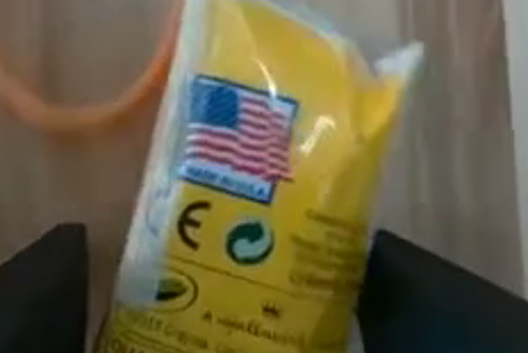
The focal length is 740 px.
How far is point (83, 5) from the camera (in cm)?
11.1
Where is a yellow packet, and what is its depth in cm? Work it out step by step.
Position in the image: (244, 276)
Edges: (124, 257), (351, 316)
Size in pixels = sqrt((351 - 124)^2 + (316 - 257)^2) = 235 px
Actual size: about 3.0 cm
Depth = focal length * actual size / size in pixels = 740 * 3.0 / 235 = 9.4 cm
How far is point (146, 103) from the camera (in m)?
0.111
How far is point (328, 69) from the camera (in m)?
0.090
